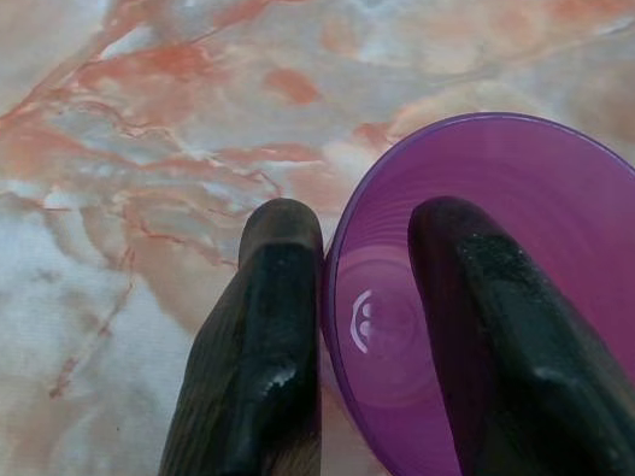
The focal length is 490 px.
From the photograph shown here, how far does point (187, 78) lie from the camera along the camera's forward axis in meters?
0.225

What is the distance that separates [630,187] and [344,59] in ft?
0.520

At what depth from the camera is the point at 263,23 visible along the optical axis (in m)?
0.248

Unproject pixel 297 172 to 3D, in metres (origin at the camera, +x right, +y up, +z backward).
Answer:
(-0.009, 0.027, -0.207)

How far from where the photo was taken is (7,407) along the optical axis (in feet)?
0.498

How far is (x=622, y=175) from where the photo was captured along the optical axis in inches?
4.60

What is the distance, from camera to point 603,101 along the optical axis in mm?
249

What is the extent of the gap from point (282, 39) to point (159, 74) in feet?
0.214

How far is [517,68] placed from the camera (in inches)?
9.95

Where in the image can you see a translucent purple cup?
(530, 244)

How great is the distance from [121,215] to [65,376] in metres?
0.062

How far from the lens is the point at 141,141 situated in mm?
205

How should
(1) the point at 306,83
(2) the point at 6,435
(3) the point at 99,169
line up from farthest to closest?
(1) the point at 306,83, (3) the point at 99,169, (2) the point at 6,435

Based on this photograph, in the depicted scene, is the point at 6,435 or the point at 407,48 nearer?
the point at 6,435

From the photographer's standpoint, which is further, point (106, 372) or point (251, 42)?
point (251, 42)

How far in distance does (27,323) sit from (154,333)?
1.74 inches

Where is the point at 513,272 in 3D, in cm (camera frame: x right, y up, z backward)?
(2.7, -0.5, -6.9)

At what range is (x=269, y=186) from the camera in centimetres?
20.2
